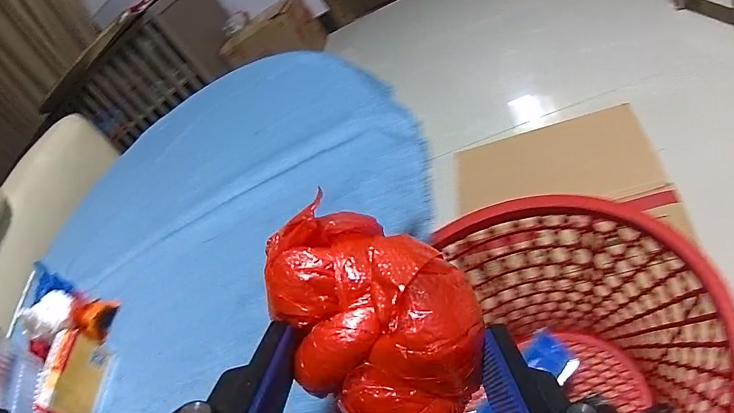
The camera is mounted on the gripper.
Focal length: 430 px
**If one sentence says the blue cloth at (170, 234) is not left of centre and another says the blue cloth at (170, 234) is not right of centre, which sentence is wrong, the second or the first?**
the first

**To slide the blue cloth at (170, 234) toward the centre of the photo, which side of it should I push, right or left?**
left

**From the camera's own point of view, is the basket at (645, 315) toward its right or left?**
right

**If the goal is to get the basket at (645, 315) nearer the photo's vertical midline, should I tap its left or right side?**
right

